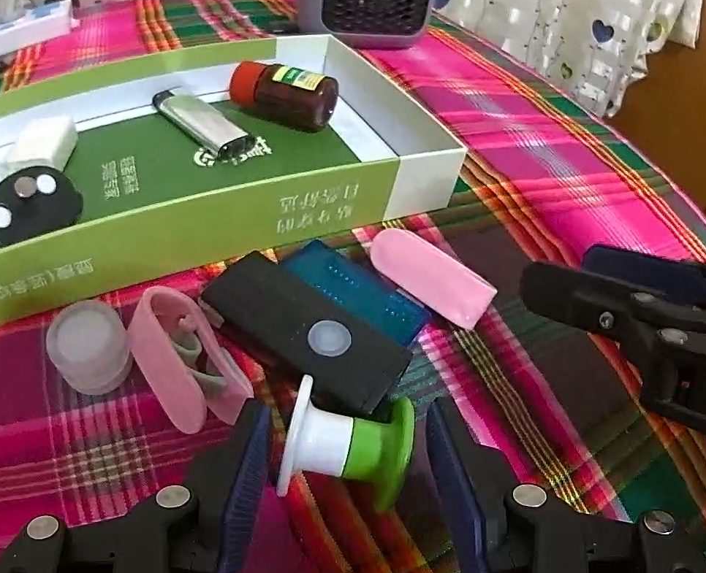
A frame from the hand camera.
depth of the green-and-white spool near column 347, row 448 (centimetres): 11
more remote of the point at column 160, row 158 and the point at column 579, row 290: point at column 160, row 158
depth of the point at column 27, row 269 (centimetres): 12
